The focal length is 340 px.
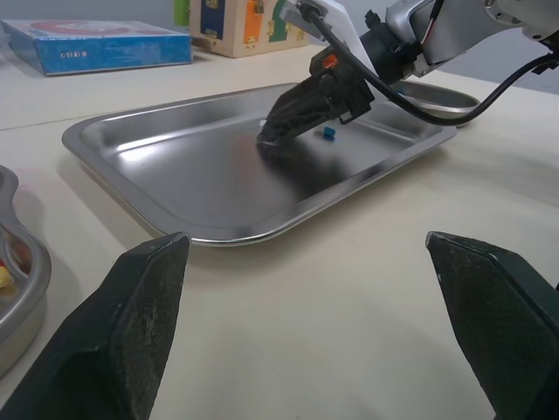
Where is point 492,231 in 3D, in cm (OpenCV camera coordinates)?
(13.1, 1.4, 21.4)

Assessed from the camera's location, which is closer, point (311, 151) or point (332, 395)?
point (332, 395)

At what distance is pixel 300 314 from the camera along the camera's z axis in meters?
0.15

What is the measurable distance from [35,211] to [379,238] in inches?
7.66

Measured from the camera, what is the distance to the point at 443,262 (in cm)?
9.5

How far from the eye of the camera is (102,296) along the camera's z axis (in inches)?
2.49

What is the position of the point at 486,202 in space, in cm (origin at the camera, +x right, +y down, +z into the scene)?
(14.5, -0.5, 24.4)

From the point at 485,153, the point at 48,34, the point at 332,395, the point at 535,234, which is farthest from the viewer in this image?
the point at 48,34

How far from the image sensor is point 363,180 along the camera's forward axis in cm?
21.6

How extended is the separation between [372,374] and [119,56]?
54.9 cm

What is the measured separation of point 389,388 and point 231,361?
57mm

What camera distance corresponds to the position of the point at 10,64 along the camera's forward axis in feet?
1.59

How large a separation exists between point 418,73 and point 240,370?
0.877 feet

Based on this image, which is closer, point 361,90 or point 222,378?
point 222,378

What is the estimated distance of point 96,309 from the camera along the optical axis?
6.0 centimetres

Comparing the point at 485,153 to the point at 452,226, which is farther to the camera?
the point at 485,153

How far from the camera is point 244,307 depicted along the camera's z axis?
0.487ft

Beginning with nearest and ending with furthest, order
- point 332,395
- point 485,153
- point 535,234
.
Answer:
1. point 332,395
2. point 535,234
3. point 485,153

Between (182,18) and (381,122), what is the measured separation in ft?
1.79

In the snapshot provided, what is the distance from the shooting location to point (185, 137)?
30.4 cm

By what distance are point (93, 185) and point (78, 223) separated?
0.04 m

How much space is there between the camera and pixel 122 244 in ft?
0.56

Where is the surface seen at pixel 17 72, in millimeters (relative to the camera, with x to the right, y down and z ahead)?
(-355, -183, 453)
